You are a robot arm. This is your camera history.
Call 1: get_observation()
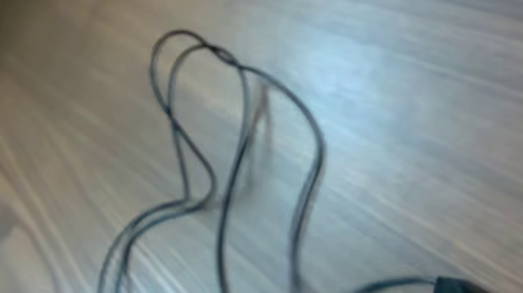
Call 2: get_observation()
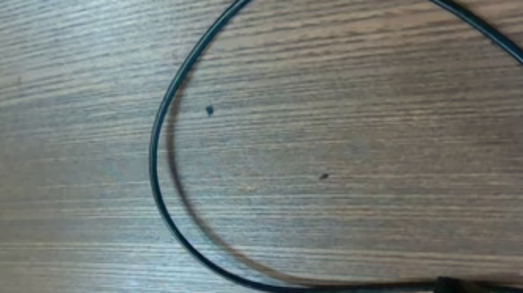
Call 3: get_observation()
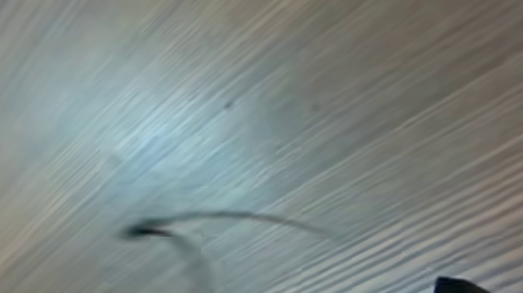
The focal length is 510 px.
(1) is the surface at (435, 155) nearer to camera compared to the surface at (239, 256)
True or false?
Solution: true
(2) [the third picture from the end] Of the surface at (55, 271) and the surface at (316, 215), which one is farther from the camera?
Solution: surface at (55, 271)
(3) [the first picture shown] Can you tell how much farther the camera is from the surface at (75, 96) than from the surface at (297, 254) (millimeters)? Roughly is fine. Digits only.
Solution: 193
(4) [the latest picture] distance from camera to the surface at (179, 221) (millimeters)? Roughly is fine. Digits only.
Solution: 353
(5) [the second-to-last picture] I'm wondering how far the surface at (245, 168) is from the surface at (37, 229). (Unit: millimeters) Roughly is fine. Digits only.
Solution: 131
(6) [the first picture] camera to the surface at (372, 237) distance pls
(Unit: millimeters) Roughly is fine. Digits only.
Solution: 345
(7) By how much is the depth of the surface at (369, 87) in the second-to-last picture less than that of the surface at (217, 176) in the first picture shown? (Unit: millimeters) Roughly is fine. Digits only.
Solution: 231
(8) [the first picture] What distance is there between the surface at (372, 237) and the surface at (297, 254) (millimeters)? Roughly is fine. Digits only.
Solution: 55
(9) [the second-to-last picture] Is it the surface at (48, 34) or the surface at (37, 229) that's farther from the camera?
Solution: surface at (37, 229)
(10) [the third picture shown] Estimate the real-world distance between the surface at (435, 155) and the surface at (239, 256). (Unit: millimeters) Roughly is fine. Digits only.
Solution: 141
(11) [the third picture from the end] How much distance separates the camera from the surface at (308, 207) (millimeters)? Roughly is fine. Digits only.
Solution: 375
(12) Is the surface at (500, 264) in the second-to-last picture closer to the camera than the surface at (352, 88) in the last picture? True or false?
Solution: true
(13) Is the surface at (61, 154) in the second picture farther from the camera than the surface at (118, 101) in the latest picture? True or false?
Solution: false
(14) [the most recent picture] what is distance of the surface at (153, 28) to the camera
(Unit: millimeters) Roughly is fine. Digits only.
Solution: 318
